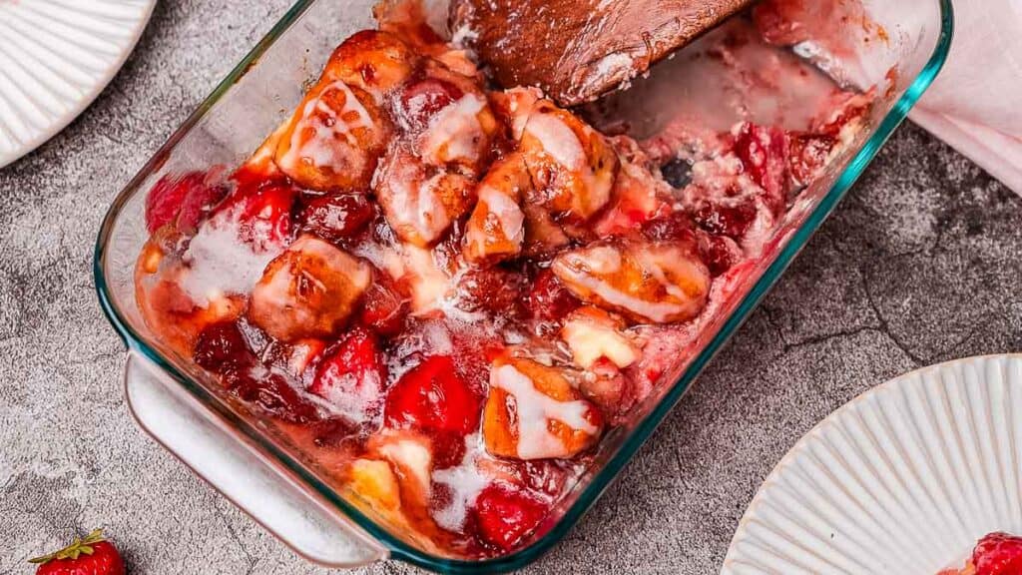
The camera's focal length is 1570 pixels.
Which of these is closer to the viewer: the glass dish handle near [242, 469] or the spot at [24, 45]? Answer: the glass dish handle near [242, 469]
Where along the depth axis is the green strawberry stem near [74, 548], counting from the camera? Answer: roughly 26.6 inches
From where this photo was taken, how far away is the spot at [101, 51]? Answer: roughly 27.7 inches
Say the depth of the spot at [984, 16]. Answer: roughly 26.1 inches
